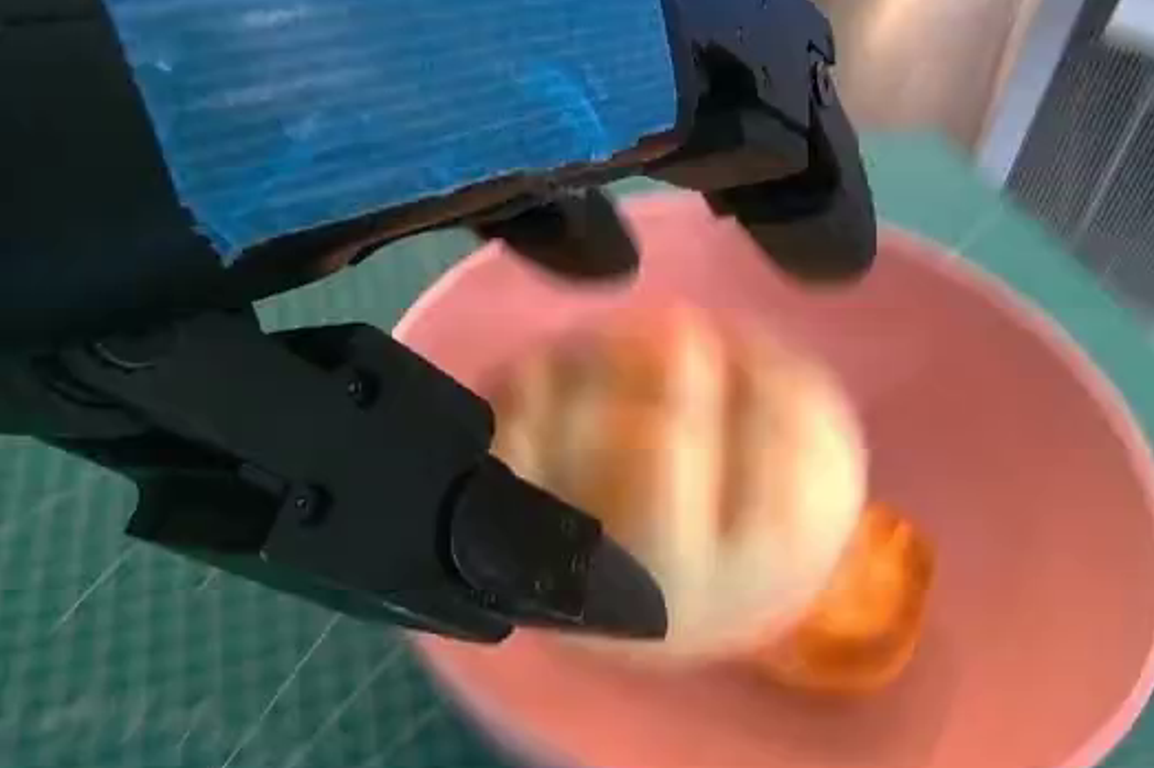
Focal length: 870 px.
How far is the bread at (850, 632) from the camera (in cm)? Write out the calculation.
Actual span ≈ 5.3 cm
Edge pixels: (806, 690), (922, 540)
Apparent span = √((922 − 806)² + (690 − 540)²) = 190 px
Distance from the camera = focal length × actual span ÷ apparent span = 870 × 5.3 ÷ 190 = 24.3 cm
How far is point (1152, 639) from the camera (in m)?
0.184
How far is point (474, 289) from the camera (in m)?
0.232
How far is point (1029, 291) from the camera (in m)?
0.443
